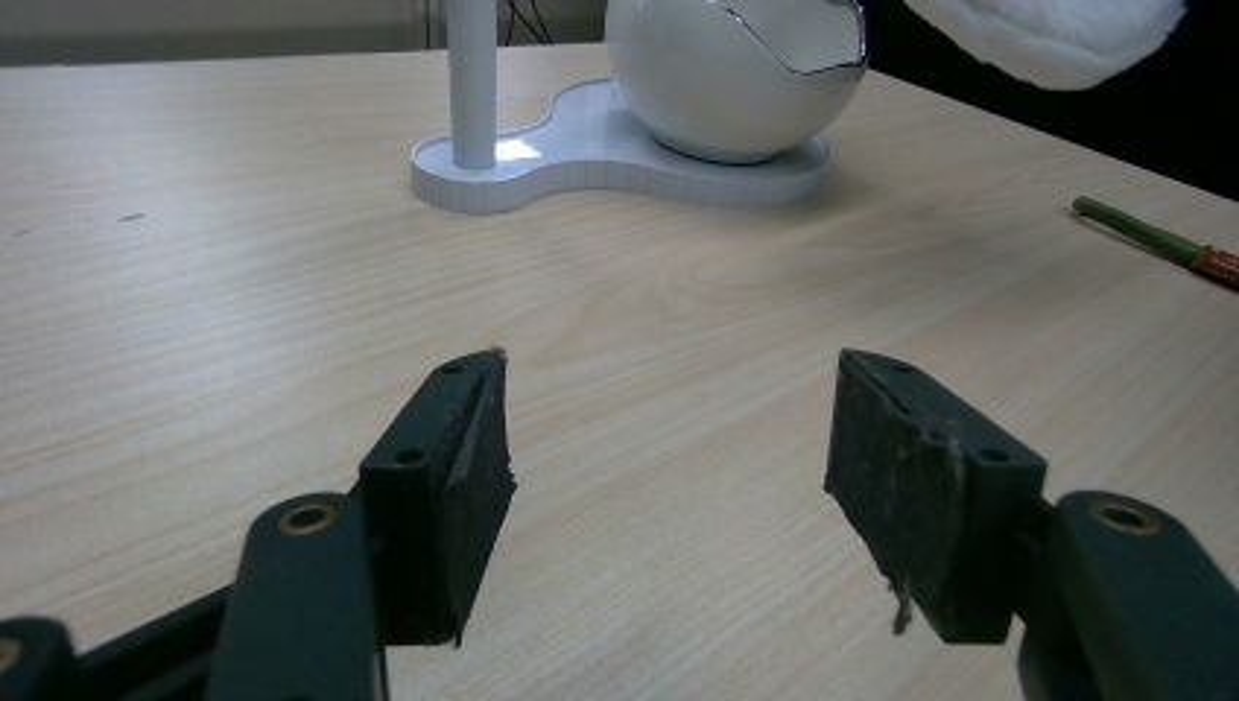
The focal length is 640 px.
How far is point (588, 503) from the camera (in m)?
0.163
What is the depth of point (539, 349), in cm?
21.1
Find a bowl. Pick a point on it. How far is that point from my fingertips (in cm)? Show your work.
Where the fingertips would meet: pixel (676, 386), depth ~ 11.2 cm
Bowl: pixel (732, 71), depth ~ 27.6 cm
Ahead = object depth - fingertip depth = 27.6 - 11.2 = 16.4 cm
Right of the fingertips ~ 4.0 cm
Down from the fingertips ~ -12.8 cm
Total distance = sqrt(ahead**2 + right**2 + down**2) = sqrt(16.4**2 + 4.0**2 + (-12.8)**2) = 21.2 cm
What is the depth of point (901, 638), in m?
0.146
